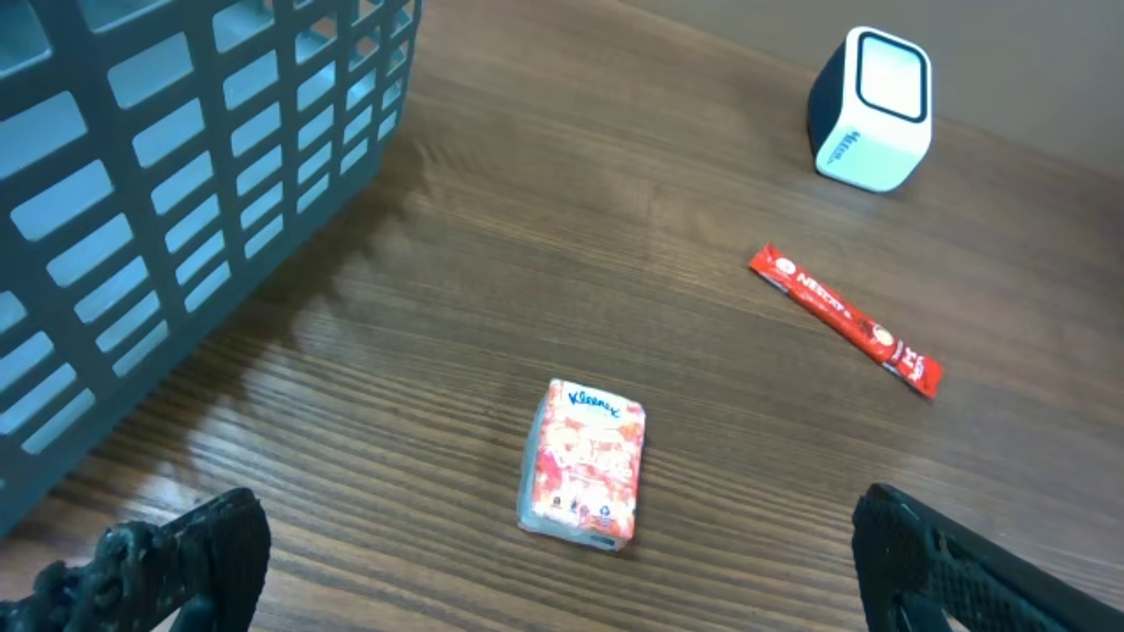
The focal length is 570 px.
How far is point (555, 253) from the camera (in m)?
0.380
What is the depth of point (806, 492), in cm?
33.2
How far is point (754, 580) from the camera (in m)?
0.295
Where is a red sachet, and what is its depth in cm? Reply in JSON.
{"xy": [915, 367], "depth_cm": 40.0}
